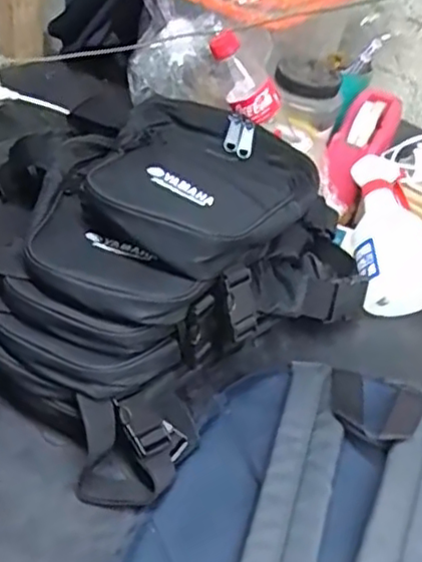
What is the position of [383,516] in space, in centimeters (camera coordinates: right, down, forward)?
(13.1, 17.9, 49.2)

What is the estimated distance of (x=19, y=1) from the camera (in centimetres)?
112.1

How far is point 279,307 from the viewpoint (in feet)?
2.139

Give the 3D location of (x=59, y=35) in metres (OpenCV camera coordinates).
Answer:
(-0.248, -0.399, 1.087)

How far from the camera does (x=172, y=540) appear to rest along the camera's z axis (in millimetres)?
481

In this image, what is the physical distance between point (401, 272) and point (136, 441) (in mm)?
354

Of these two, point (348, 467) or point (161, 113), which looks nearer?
point (348, 467)

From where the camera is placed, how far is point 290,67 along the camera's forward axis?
2.876 ft

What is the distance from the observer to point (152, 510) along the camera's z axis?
1.627 ft

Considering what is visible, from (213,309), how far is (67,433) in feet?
0.531

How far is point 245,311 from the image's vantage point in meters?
0.550

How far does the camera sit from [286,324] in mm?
676

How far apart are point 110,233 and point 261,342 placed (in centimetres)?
20.8

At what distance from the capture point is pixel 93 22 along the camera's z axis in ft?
3.230

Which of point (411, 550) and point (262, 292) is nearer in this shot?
point (411, 550)

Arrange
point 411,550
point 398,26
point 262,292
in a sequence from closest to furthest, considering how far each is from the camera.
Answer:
point 411,550
point 262,292
point 398,26

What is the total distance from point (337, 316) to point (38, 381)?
30.9 centimetres

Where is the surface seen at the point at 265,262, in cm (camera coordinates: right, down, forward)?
(5.4, -1.8, 66.6)

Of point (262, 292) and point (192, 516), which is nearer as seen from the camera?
point (192, 516)

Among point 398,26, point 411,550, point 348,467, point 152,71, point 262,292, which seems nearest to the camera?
point 411,550

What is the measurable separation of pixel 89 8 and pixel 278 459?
0.737 meters

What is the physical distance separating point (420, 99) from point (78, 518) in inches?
37.43

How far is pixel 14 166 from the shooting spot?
74.2 cm
